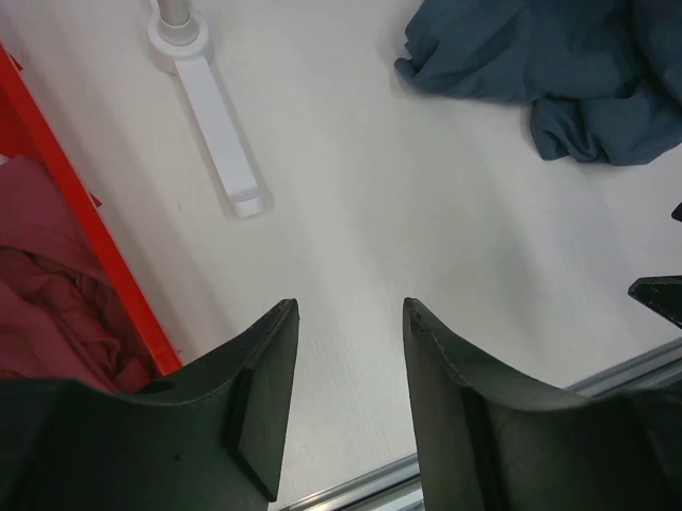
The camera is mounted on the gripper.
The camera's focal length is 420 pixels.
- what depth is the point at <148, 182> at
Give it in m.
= 0.375
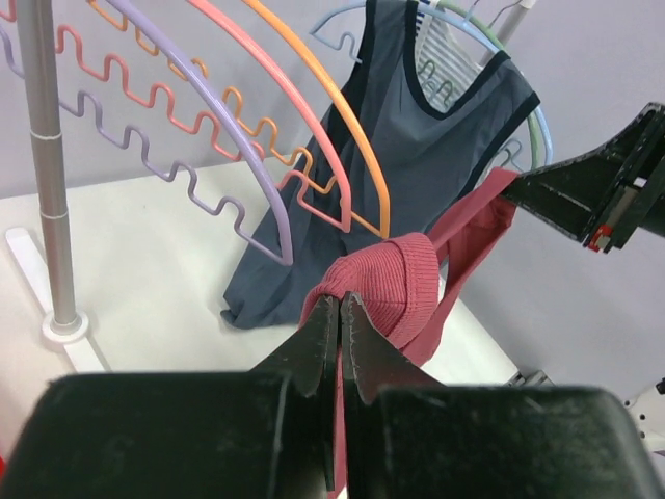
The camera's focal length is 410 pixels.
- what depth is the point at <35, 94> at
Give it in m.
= 0.296
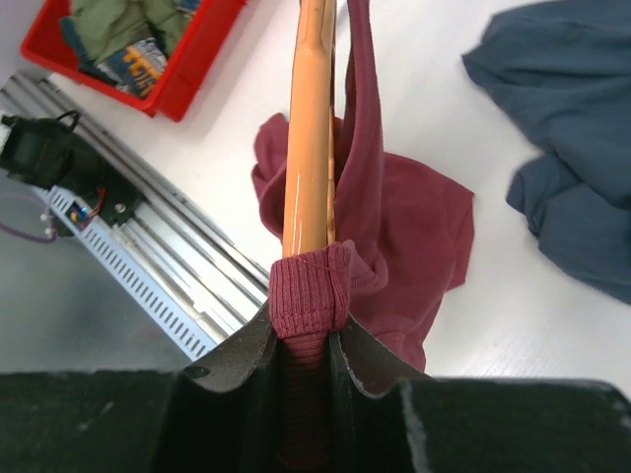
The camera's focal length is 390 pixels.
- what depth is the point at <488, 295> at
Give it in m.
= 0.415
